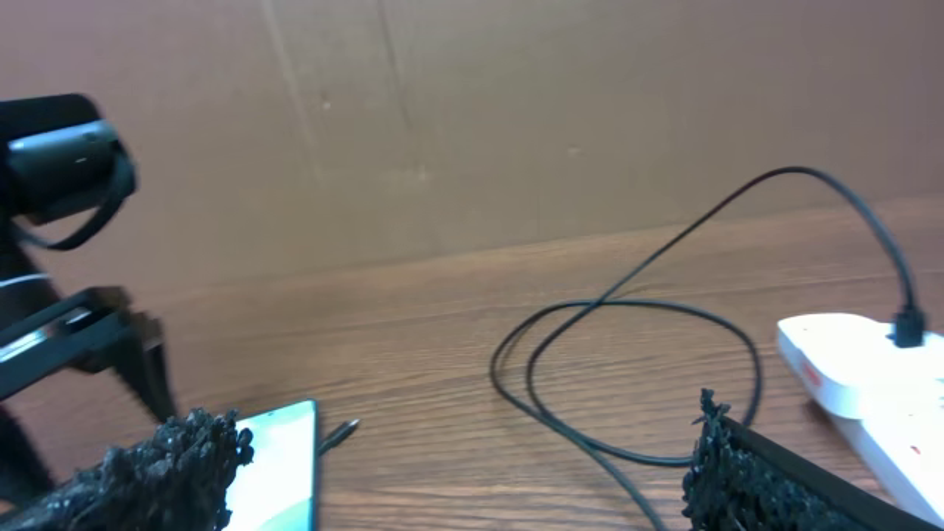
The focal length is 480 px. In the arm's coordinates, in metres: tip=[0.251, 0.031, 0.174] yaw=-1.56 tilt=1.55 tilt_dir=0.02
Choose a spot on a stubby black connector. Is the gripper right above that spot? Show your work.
Stubby black connector: pixel (909, 317)
Spot straight below the gripper: below the image
Offset right in the image: about 0.233 m
Offset up in the image: about 0.164 m
Image right, in the arm's axes = (cos(yaw), sin(yaw)) = (cos(-1.56), sin(-1.56)) = (0.011, -1.000)
Image up, in the arm's axes = (-sin(yaw), cos(yaw)) = (1.000, 0.011)
Move = offset right * image right + offset up * image up = 0.233 * (0.011, -1.000) + 0.164 * (1.000, 0.011) = (0.167, -0.231) m
Target = tip + move = (0.251, 0.031) + (0.167, -0.231) = (0.418, -0.200) m
Distance to move = sqrt(0.167^2 + (-0.231)^2) = 0.285 m
Lined up (within 0.02 m)? 0.285 >= 0.02, so no
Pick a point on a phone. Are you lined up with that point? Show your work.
Phone: pixel (273, 488)
Spot straight below the gripper: below the image
Offset right in the image: about -0.173 m
Offset up in the image: about 0.154 m
Image right, in the arm's axes = (cos(yaw), sin(yaw)) = (cos(-1.56), sin(-1.56)) = (0.011, -1.000)
Image up, in the arm's axes = (-sin(yaw), cos(yaw)) = (1.000, 0.011)
Move = offset right * image right + offset up * image up = -0.173 * (0.011, -1.000) + 0.154 * (1.000, 0.011) = (0.152, 0.175) m
Target = tip + move = (0.251, 0.031) + (0.152, 0.175) = (0.403, 0.206) m
Distance to move = sqrt(0.152^2 + 0.175^2) = 0.232 m
Lined up (within 0.02 m)? 0.232 >= 0.02, so no
